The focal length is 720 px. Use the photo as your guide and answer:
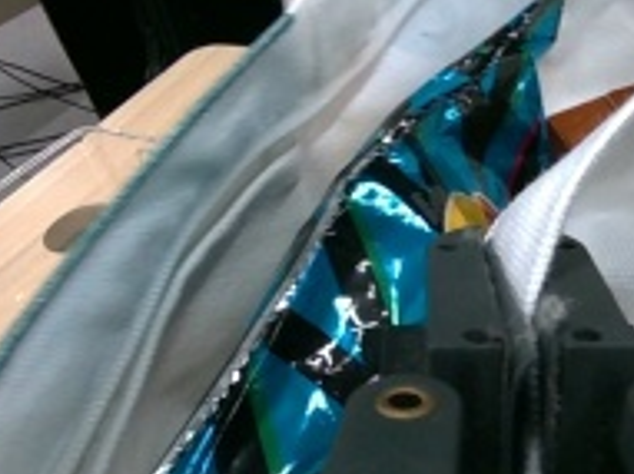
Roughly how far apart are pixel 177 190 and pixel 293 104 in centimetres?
4.2

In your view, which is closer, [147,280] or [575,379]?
[575,379]

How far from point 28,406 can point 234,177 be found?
63mm

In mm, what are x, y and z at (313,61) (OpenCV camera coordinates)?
(0, -45, 188)

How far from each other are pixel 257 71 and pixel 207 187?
3.1 centimetres

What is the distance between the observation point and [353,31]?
0.198 meters

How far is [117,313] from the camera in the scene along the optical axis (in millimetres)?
149

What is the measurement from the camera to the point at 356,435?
67 millimetres

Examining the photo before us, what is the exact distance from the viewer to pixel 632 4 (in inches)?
8.83

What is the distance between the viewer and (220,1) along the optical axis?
4.668 feet

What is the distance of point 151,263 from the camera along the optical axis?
0.154 meters

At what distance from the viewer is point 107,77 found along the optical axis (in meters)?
1.540

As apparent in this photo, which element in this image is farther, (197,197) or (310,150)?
(310,150)

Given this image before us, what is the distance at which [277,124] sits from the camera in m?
0.181

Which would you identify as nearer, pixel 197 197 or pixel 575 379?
pixel 575 379

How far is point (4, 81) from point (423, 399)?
2244 mm

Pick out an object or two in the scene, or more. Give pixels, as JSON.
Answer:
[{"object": "blue packet", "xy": [403, 250]}]

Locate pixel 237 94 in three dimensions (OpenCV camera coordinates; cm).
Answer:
(-1.7, -3.2, 16.9)
